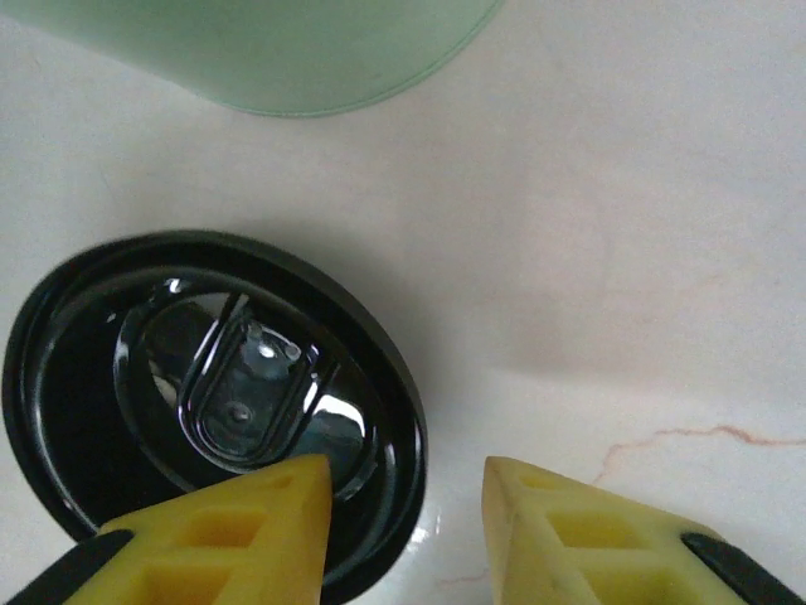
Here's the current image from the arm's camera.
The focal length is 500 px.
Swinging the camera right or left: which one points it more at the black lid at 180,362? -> left
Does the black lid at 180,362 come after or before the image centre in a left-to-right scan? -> before
